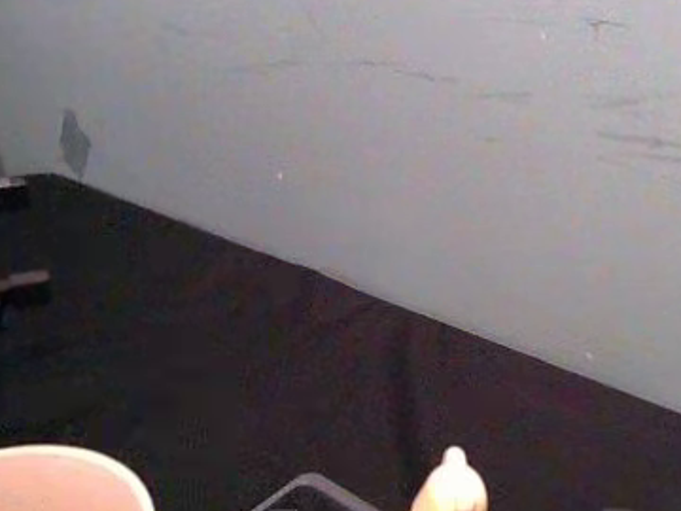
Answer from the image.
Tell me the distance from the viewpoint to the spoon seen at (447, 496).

6 inches from the camera.

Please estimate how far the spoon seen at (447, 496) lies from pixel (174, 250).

Approximately 22 inches.

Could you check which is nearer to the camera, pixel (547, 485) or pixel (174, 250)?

Pixel (547, 485).

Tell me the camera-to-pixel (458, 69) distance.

Its depth is about 18 inches.

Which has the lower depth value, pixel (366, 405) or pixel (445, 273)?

It looks like pixel (366, 405) is nearer.

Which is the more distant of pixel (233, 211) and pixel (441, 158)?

The farther one is pixel (233, 211).

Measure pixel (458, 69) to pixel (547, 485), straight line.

Estimated: 10 inches.

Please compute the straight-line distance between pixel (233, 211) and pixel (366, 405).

I get 12 inches.

